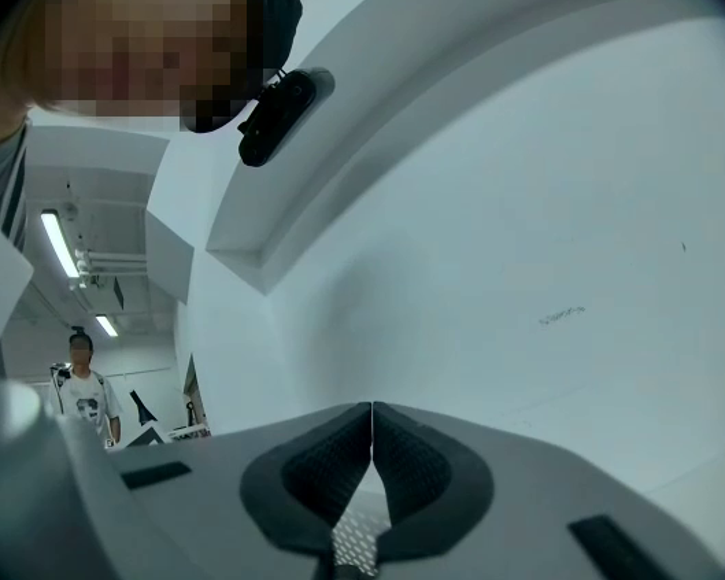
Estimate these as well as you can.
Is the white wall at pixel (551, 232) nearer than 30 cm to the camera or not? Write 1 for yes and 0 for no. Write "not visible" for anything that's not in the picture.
1
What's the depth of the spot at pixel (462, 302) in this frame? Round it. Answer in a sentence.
In camera coordinates, the spot at pixel (462, 302) has a depth of 23 cm.
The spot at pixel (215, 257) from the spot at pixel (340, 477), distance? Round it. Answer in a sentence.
The straight-line distance between the spot at pixel (215, 257) and the spot at pixel (340, 477) is 61 cm.
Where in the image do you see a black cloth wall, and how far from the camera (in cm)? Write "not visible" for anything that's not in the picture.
not visible
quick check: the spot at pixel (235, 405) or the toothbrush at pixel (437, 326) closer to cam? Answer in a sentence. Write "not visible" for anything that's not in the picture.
not visible
